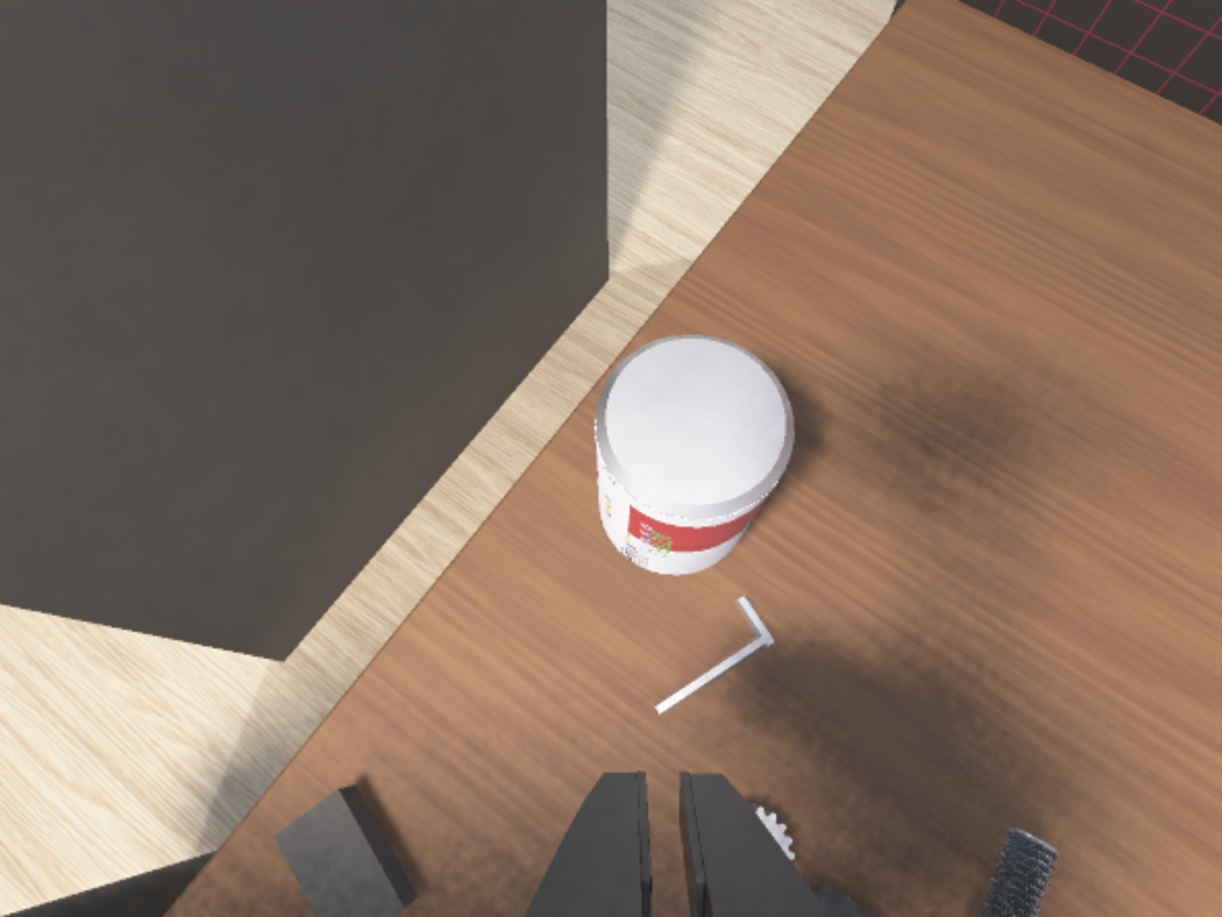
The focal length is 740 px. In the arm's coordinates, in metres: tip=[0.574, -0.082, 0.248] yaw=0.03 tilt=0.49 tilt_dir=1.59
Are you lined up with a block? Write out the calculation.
Block: at (345, 866)
Where the gripper would land: (638, 763)
Offset right in the image: about -0.117 m
Offset up in the image: about -0.039 m
Image right, in the arm's axes = (cos(yaw), sin(yaw)) = (cos(0.03), sin(0.03)) = (1.000, 0.030)
Image up, in the arm's axes = (-sin(yaw), cos(yaw)) = (-0.030, 1.000)
Move = offset right * image right + offset up * image up = -0.117 * (1.000, 0.030) + (-0.039) * (-0.030, 1.000) = (-0.116, -0.043) m
New position = tip + move = (0.574, -0.082) + (-0.116, -0.043) = (0.458, -0.125) m
Length of the move = sqrt((-0.116)^2 + (-0.043)^2) = 0.124 m
Lined up (within 0.02 m)? 0.124 >= 0.02, so no
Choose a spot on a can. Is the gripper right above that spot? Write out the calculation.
Can: at (688, 451)
Where the gripper would land: (638, 763)
Offset right in the image: about 0.014 m
Offset up in the image: about 0.108 m
Image right, in the arm's axes = (cos(yaw), sin(yaw)) = (cos(0.03), sin(0.03)) = (1.000, 0.030)
Image up, in the arm's axes = (-sin(yaw), cos(yaw)) = (-0.030, 1.000)
Move = offset right * image right + offset up * image up = 0.014 * (1.000, 0.030) + 0.108 * (-0.030, 1.000) = (0.011, 0.108) m
New position = tip + move = (0.574, -0.082) + (0.011, 0.108) = (0.585, 0.026) m
Length of the move = sqrt(0.011^2 + 0.108^2) = 0.109 m
Lined up (within 0.02 m)? 0.109 >= 0.02, so no
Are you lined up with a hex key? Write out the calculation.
Hex key: at (723, 663)
Where the gripper would land: (638, 763)
Offset right in the image: about 0.039 m
Offset up in the image: about 0.042 m
Image right, in the arm's axes = (cos(yaw), sin(yaw)) = (cos(0.03), sin(0.03)) = (1.000, 0.030)
Image up, in the arm's axes = (-sin(yaw), cos(yaw)) = (-0.030, 1.000)
Move = offset right * image right + offset up * image up = 0.039 * (1.000, 0.030) + 0.042 * (-0.030, 1.000) = (0.038, 0.043) m
New position = tip + move = (0.574, -0.082) + (0.038, 0.043) = (0.612, -0.039) m
Length of the move = sqrt(0.038^2 + 0.043^2) = 0.057 m
Lined up (within 0.02 m)? 0.057 >= 0.02, so no
